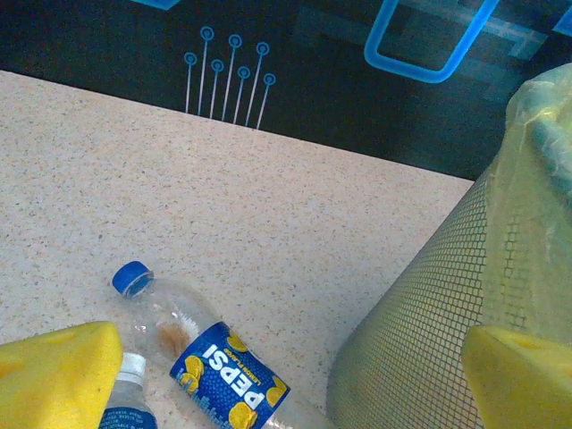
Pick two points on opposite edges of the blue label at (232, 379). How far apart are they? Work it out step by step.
Actual size ≈ 5.1 cm
Edges: (203, 408), (255, 357)
Size in pixels = √((255 - 203)² + (408 - 357)²) = 73 px
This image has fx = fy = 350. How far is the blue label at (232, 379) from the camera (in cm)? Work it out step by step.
Depth = focal length · actual size / size in pixels = 350 · 5.1 / 73 = 24.5 cm
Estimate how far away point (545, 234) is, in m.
0.107
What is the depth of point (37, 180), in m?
0.382
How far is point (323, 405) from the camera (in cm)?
31.3
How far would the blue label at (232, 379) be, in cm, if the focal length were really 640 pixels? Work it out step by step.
Depth = focal length · actual size / size in pixels = 640 · 5.1 / 73 = 44.7 cm
